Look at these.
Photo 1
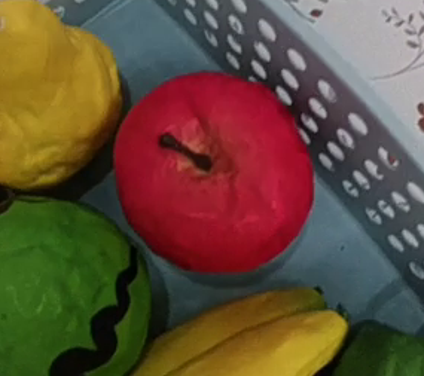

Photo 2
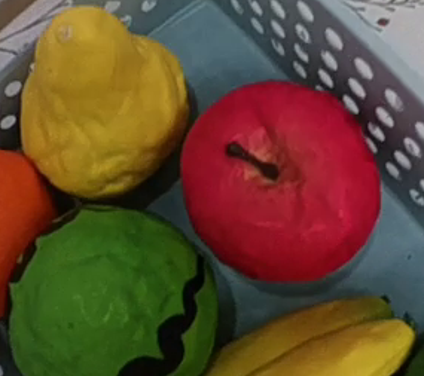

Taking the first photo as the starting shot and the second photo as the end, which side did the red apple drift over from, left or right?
Left
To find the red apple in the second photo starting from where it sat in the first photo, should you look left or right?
Right
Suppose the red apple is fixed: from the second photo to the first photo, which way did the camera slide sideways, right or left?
Right
